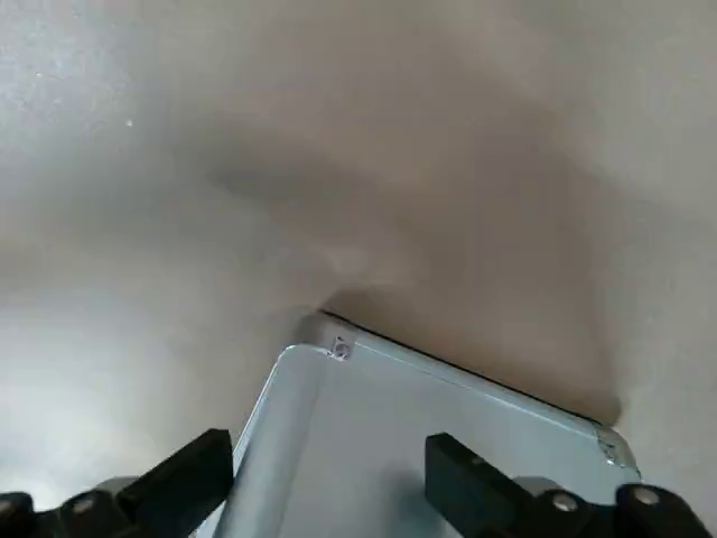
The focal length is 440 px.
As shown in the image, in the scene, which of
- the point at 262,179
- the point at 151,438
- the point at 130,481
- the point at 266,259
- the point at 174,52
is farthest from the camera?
the point at 151,438

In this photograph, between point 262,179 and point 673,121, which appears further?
point 262,179

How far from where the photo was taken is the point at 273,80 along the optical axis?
0.128 m

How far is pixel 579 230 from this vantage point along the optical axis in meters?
0.141

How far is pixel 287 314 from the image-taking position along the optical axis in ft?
0.614

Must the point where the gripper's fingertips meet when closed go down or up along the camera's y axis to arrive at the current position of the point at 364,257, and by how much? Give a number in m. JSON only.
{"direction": "up", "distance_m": 0.060}

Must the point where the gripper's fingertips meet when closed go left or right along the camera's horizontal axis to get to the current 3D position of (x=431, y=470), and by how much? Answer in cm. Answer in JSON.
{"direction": "right", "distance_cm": 3.0}

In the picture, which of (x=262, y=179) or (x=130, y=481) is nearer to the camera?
(x=130, y=481)

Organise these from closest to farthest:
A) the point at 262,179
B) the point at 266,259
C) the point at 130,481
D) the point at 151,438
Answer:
1. the point at 130,481
2. the point at 262,179
3. the point at 266,259
4. the point at 151,438

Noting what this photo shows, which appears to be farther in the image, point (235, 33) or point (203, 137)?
point (203, 137)

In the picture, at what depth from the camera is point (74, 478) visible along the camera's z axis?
341mm

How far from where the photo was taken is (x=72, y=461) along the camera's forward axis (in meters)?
0.322

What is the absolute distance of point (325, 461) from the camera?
0.446ft

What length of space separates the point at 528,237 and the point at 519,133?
0.118 feet

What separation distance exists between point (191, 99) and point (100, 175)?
0.052 meters

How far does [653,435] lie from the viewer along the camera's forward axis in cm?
19.5

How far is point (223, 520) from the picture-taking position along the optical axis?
0.122 meters

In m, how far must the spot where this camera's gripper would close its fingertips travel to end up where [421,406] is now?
0.032

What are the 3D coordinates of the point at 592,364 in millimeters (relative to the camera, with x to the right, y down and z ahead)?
(94, 38, 175)

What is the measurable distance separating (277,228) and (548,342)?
0.115 meters

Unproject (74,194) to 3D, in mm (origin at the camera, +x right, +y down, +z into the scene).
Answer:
(-111, -30, 167)

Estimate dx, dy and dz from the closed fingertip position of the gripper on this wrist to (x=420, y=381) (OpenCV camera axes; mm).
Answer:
(32, -12, 11)

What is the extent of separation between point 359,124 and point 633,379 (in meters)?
0.150

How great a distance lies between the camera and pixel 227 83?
0.429 feet

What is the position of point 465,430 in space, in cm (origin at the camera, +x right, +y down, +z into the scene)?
(3.9, 5.9, 16.0)

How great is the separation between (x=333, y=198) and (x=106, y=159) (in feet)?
0.273

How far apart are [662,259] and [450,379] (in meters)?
0.085
